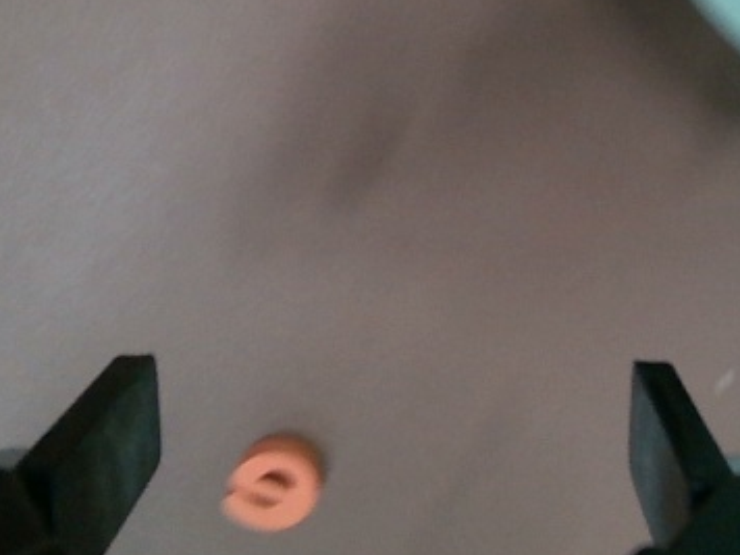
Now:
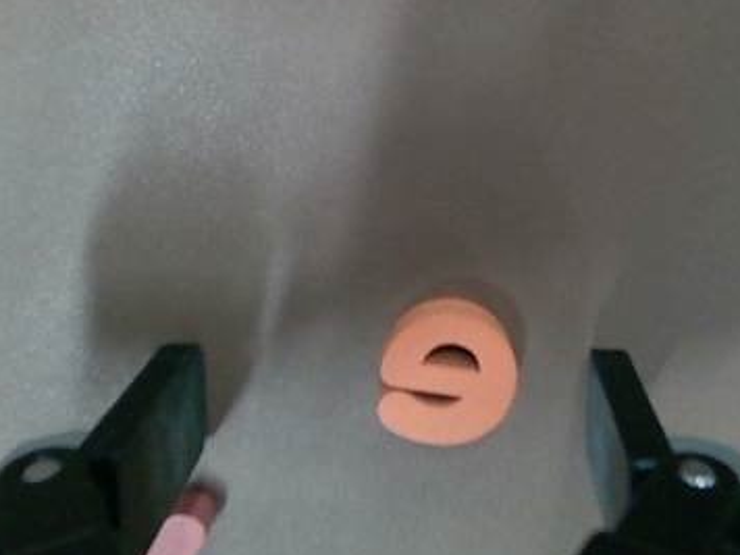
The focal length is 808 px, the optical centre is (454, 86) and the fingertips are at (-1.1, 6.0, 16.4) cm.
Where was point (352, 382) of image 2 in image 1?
[206, 485]
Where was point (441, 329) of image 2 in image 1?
[273, 463]
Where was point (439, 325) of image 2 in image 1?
[272, 460]
